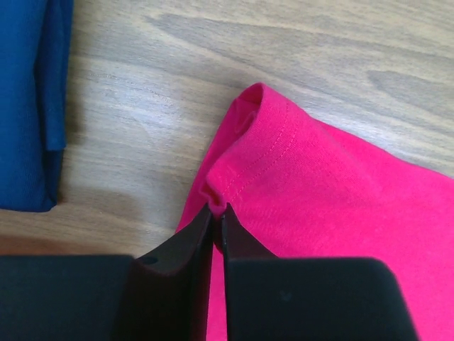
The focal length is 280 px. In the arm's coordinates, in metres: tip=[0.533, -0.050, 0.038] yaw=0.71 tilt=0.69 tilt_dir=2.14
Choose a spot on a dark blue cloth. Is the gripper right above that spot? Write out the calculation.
Dark blue cloth: pixel (35, 26)
Spot straight below the gripper: (215, 200)
Gap right in the picture ≈ -0.072 m
Gap up in the picture ≈ 0.084 m
Picture right, in the arm's axes = (cos(yaw), sin(yaw)) = (cos(0.71), sin(0.71)) = (0.758, 0.652)
Picture up, in the arm's axes = (-sin(yaw), cos(yaw)) = (-0.652, 0.758)
Move = gap right × picture right + gap up × picture up = -0.072 × (0.758, 0.652) + 0.084 × (-0.652, 0.758) = (-0.109, 0.017) m
New position = tip + move = (0.533, -0.050) + (-0.109, 0.017) = (0.424, -0.033) m
Distance to move = √((-0.109)² + 0.017²) = 0.110 m
Lined up (within 0.02 m)? 0.110 ≥ 0.02, so no
